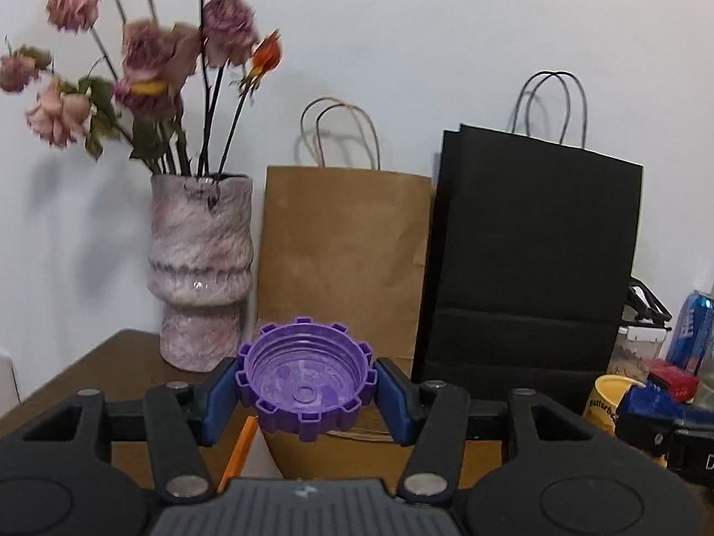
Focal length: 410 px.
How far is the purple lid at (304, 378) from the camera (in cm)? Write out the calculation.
True size ≈ 4.7 cm
Edges: (239, 394), (370, 364)
Size in pixels = √((370 - 239)² + (394 - 364)²) = 134 px
Depth = focal length · true size / size in pixels = 410 · 4.7 / 134 = 14.4 cm
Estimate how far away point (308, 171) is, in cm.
48.8
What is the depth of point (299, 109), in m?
0.508
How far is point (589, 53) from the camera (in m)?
0.425
